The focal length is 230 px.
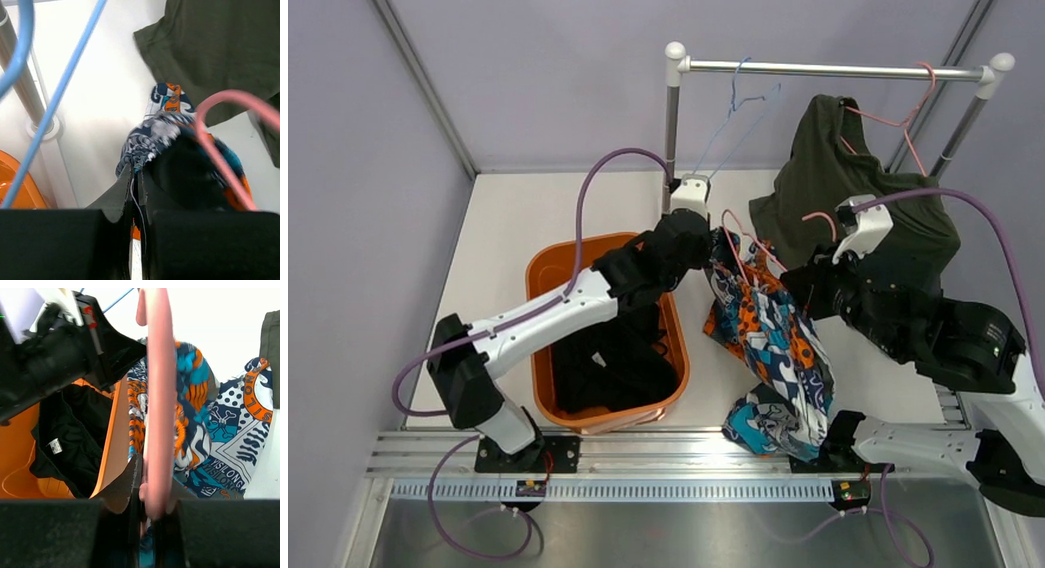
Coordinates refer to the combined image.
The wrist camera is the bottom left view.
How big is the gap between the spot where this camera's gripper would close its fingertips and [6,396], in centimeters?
14.1

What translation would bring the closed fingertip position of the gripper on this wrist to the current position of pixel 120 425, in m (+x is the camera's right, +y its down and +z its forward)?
(-0.041, -0.026, 0.289)

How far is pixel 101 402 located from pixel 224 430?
283mm

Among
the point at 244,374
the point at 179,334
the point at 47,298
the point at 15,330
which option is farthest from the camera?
the point at 15,330

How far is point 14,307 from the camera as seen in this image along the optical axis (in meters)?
0.787

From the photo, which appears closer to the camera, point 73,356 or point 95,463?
point 73,356

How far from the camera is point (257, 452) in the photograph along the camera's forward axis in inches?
18.05

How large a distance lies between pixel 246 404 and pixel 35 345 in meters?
0.425

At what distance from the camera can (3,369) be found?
7.06 inches

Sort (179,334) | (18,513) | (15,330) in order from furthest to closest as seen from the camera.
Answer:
(15,330), (179,334), (18,513)

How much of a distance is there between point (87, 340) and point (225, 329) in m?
0.485

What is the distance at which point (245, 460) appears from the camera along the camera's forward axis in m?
0.456

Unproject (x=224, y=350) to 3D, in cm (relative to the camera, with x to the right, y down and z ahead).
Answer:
(21.2, -19.6, 56.6)

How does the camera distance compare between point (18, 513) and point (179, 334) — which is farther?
point (179, 334)

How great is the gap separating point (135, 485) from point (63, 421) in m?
0.483

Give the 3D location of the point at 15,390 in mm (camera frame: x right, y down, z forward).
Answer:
(-110, -33, 205)

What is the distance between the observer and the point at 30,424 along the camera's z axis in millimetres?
577

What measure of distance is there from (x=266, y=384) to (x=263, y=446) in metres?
0.134

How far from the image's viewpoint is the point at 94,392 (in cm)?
54.4

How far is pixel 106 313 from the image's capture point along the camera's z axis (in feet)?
2.397

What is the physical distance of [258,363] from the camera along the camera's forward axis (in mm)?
497

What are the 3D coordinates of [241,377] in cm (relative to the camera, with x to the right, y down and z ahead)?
(23.4, -11.6, 51.5)

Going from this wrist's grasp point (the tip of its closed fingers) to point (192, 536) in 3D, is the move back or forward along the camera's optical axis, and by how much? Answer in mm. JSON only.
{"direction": "back", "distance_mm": 113}

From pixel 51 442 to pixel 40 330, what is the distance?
0.354 m

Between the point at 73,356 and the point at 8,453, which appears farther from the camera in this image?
the point at 8,453

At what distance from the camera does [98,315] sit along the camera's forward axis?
0.229 metres

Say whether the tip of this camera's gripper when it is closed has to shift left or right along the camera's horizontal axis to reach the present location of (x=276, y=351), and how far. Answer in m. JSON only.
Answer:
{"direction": "right", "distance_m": 0.316}
